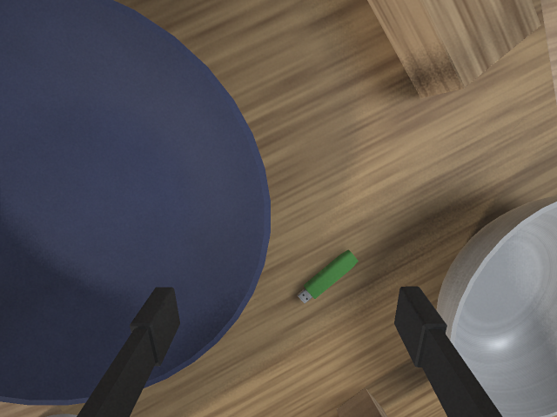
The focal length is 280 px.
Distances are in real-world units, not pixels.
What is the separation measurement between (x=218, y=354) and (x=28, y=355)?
9.7 cm

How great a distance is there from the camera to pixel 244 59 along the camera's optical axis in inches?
5.71

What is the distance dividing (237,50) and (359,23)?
6.7 centimetres

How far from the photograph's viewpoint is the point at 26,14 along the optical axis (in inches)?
4.20

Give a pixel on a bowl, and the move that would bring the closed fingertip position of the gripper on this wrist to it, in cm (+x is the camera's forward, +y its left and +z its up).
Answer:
[116,195], offset (5.1, 8.6, 3.9)

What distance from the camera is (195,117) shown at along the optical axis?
132 millimetres

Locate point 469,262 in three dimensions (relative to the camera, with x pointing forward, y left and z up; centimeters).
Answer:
(15.3, -10.3, -2.9)

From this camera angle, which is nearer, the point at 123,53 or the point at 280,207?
the point at 123,53

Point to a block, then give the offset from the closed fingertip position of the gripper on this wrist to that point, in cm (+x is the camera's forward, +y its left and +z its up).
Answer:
(452, 37), offset (3.4, -7.7, 11.0)

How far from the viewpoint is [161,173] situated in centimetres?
14.7

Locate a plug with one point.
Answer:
(327, 276)

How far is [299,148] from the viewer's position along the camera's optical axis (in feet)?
0.53

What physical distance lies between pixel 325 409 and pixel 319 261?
11.7 centimetres

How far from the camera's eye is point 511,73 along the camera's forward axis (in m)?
0.17

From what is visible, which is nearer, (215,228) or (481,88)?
(215,228)

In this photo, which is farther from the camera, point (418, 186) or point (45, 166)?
point (418, 186)

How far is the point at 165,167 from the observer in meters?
0.15

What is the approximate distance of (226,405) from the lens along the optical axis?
19.1 cm

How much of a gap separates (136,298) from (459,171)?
0.21 metres

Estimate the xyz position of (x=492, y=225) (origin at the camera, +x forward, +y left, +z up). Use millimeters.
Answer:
(160, -120, -10)
